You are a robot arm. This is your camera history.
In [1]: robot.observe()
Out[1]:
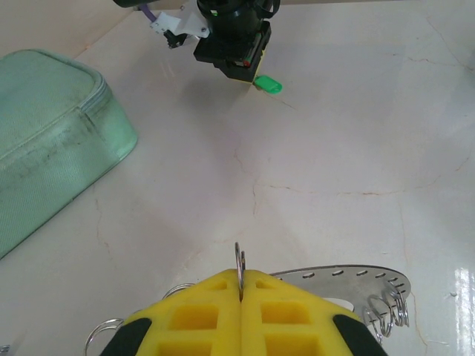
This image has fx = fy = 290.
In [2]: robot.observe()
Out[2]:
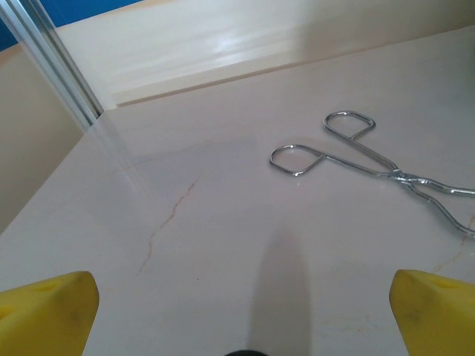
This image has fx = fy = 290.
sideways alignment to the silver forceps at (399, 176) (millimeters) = 115 right
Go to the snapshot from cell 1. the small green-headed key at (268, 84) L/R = right
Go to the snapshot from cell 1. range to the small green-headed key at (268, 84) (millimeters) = 403
